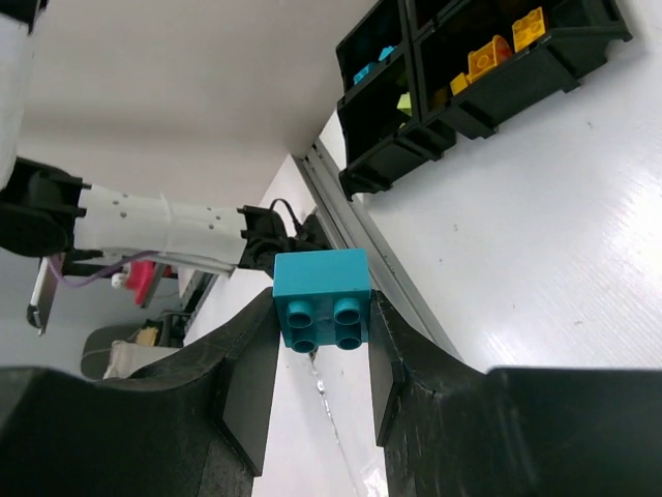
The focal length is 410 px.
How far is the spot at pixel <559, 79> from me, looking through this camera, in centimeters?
approximately 36.8 cm

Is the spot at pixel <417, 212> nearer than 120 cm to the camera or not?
yes

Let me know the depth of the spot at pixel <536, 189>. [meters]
approximately 0.390 m

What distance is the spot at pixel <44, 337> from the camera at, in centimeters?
approximately 249.1 cm

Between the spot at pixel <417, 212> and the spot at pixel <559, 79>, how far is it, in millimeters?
approximately 209 mm

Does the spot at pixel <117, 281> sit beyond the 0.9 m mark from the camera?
yes

